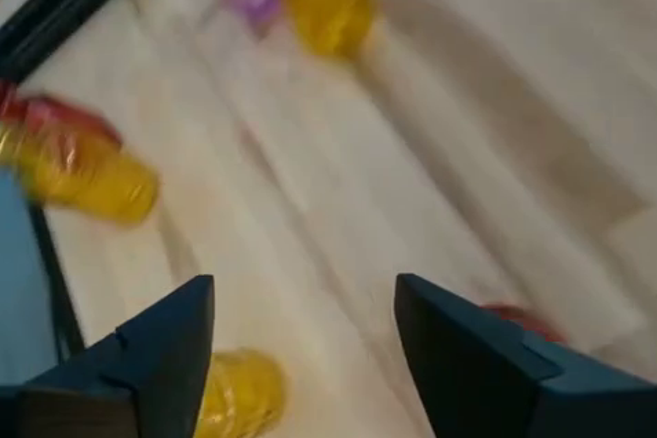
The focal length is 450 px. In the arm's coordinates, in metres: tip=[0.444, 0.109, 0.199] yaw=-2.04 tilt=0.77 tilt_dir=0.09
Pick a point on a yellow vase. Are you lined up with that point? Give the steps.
Yellow vase: pixel (245, 391)
Where the gripper would land, going straight down: (433, 321)
Offset right in the image ~ -0.104 m
Offset up in the image ~ -0.041 m
Image right, in the arm's axes = (cos(yaw), sin(yaw)) = (cos(-2.04), sin(-2.04)) = (-0.452, -0.892)
Image up, in the arm's axes = (-sin(yaw), cos(yaw)) = (0.892, -0.452)
Move = offset right * image right + offset up * image up = -0.104 * (-0.452, -0.892) + (-0.041) * (0.892, -0.452) = (0.010, 0.111) m
Goal = tip + move = (0.444, 0.109) + (0.010, 0.111) = (0.454, 0.220) m
Distance to move = sqrt(0.010**2 + 0.111**2) = 0.111 m
Lined up (within 0.02 m)? 0.111 >= 0.02, so no
